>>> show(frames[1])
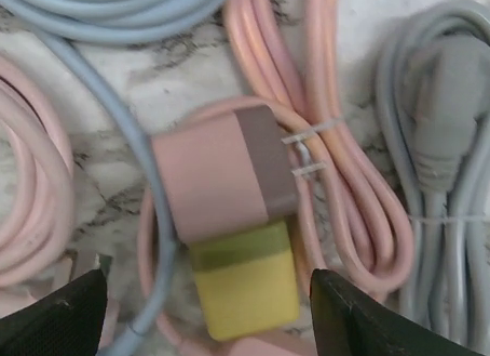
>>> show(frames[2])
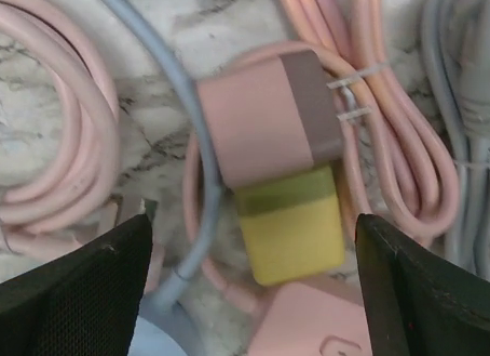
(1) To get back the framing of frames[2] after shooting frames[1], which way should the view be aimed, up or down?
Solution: down
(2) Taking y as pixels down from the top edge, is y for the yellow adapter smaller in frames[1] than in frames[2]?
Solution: no
